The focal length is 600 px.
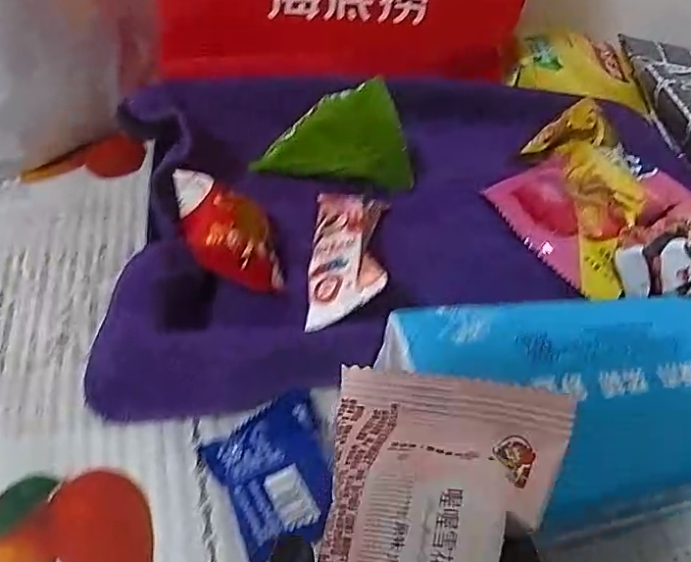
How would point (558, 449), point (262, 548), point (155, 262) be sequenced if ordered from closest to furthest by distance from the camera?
point (558, 449) → point (262, 548) → point (155, 262)

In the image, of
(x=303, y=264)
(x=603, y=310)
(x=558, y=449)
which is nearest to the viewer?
(x=558, y=449)

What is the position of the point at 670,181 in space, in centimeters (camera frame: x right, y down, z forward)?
(17.6, -6.2, 29.6)

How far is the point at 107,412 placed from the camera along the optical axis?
0.23 meters

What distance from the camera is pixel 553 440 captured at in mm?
106

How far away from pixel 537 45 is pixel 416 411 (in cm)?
40.0

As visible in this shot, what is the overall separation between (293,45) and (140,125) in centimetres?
10.5

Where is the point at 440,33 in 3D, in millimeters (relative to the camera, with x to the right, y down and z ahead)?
(57, -161, 363)

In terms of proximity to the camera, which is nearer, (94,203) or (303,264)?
(303,264)

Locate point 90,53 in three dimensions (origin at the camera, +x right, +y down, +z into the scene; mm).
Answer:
(-154, -143, 325)

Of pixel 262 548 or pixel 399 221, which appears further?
pixel 399 221

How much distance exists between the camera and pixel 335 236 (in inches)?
10.75

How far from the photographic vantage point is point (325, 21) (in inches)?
13.74

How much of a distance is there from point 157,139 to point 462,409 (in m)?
0.26

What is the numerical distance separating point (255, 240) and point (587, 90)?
0.29 meters

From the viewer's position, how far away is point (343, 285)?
0.787 ft

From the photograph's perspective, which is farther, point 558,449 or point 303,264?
point 303,264

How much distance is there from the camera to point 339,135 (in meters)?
0.32

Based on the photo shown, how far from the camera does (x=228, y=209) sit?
270mm

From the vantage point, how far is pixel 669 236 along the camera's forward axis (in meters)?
0.26

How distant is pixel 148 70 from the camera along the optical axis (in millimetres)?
393

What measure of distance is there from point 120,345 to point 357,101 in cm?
16.9

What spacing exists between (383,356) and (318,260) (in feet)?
0.19
